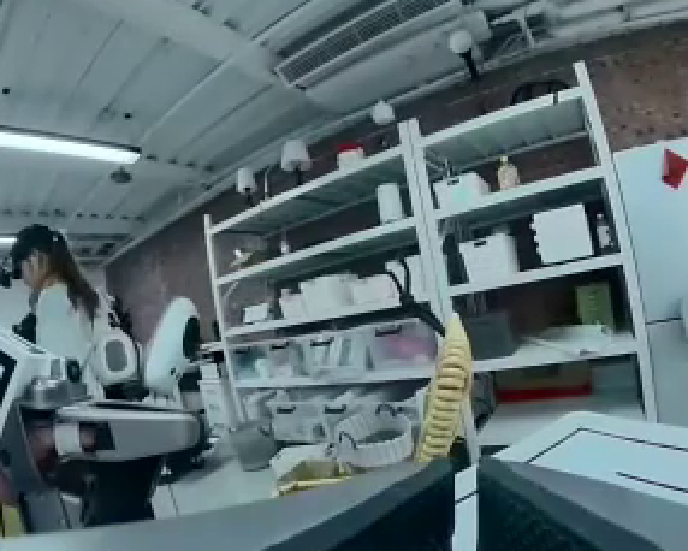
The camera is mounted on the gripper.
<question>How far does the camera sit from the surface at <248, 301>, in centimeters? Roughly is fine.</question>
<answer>Roughly 348 cm.</answer>
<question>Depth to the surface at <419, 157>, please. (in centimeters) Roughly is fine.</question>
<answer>Roughly 192 cm.</answer>
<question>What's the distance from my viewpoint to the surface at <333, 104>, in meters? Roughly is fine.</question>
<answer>Roughly 2.68 m.</answer>
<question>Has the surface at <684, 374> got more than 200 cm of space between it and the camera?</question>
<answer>No.</answer>
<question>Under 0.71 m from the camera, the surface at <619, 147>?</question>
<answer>No.</answer>
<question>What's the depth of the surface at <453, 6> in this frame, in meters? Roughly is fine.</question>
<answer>Roughly 1.75 m.</answer>
